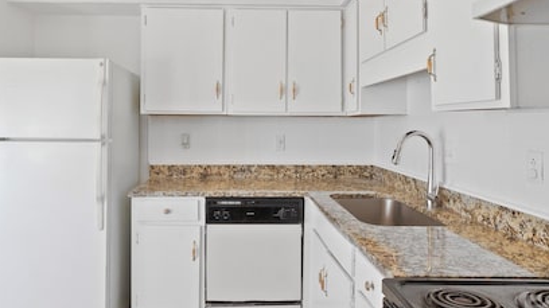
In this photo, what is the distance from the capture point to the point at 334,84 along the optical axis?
312cm

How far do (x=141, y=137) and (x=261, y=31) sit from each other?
1218 millimetres

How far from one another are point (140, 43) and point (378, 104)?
172 centimetres

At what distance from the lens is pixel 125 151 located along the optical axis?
9.33 ft

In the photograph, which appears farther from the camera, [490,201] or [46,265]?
[46,265]

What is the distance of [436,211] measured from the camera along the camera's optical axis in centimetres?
223

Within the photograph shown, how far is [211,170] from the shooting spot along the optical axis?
11.0ft

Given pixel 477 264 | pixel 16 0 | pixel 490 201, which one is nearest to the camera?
pixel 477 264

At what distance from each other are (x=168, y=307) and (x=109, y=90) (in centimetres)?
140

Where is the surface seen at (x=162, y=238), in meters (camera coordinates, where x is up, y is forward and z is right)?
(-0.53, 2.71, -0.71)

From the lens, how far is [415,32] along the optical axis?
1.91m

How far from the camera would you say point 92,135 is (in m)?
2.37

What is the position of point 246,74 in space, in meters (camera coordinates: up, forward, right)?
(0.56, 3.02, -0.20)

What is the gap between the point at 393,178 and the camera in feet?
10.0

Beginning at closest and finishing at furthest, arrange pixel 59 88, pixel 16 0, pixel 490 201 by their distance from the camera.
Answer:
pixel 490 201 < pixel 59 88 < pixel 16 0

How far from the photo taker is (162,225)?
106 inches

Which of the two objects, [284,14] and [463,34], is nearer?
[463,34]

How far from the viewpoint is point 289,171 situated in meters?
3.42

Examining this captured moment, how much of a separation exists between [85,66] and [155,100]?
64 cm

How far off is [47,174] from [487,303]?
221 centimetres

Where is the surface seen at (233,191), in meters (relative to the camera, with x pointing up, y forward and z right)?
(-0.24, 2.77, -0.27)

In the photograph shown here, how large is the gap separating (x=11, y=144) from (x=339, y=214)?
1844 mm
